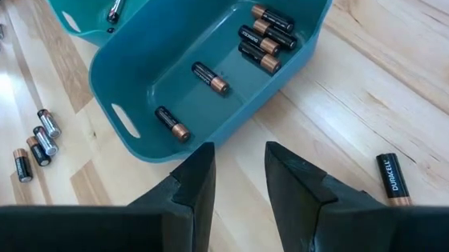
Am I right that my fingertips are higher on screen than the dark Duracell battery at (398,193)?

yes

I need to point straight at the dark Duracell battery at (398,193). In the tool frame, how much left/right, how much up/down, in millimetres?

right by 123 millimetres; down by 66 millimetres

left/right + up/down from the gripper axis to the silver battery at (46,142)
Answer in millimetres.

left by 230 millimetres; down by 102 millimetres

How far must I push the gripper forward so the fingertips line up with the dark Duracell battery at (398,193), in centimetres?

5.9 centimetres

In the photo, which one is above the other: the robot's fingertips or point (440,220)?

the robot's fingertips

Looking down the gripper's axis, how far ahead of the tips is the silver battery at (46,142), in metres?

0.206 metres

